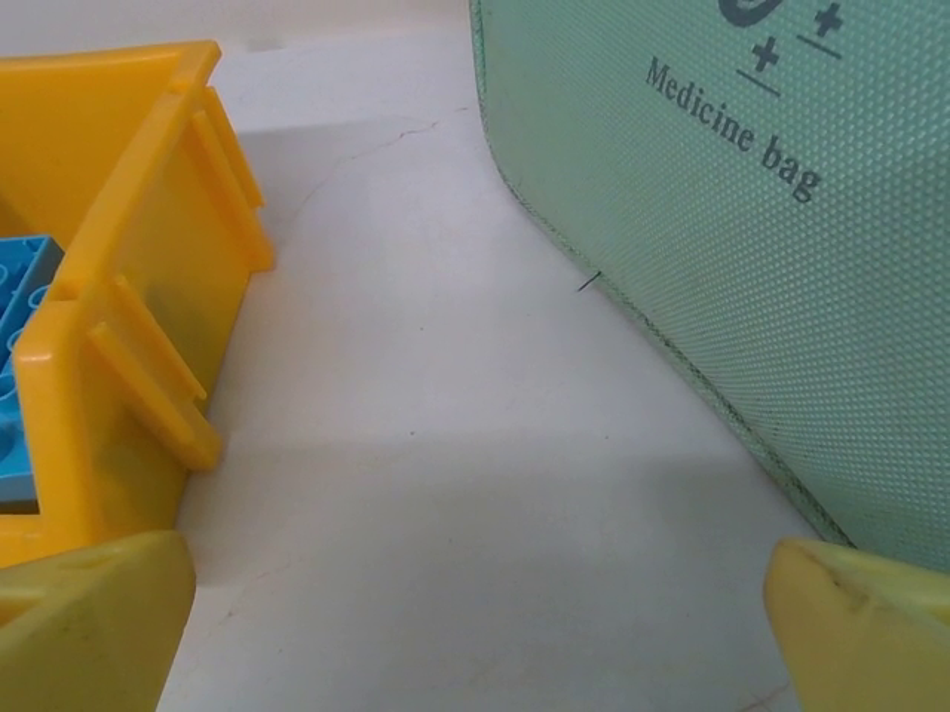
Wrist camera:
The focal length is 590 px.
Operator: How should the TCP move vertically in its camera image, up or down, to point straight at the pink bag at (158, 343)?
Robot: Pink bag not visible.
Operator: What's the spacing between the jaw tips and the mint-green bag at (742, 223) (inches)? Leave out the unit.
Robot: 4
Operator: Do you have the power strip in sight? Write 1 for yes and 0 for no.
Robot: 0
